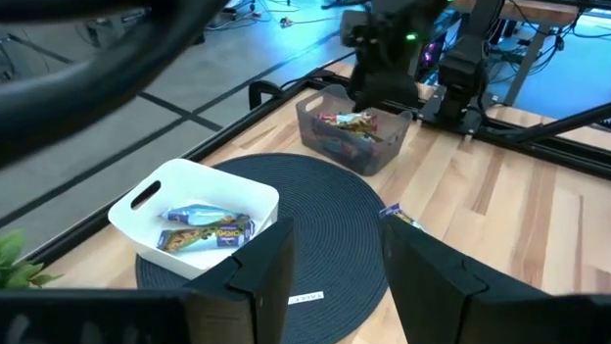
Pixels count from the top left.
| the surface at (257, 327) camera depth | 6.1 centimeters |
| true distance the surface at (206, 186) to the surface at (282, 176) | 14.6 centimeters |
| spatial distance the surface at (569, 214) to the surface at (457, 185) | 17.9 centimeters |
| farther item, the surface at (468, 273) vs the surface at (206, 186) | the surface at (206, 186) |
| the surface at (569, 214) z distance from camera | 51.5 centimeters |
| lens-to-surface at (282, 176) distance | 58.3 centimeters |
